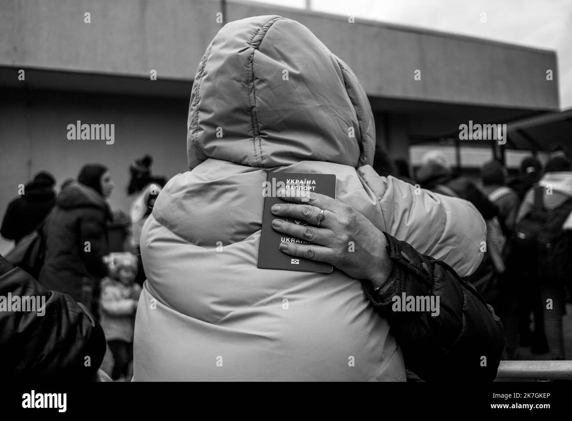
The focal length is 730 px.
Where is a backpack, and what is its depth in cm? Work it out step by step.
Position in the image: (30, 252)
Edge pixels: (22, 268), (44, 219)
Apparent size = √((44 - 22)² + (268 - 219)²) = 54 px
Actual size ≈ 34.5 cm
Depth = focal length · actual size / apparent size = 730 · 34.5 / 54 = 466.4 cm
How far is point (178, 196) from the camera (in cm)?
252.2
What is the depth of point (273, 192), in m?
2.498
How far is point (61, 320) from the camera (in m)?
2.565
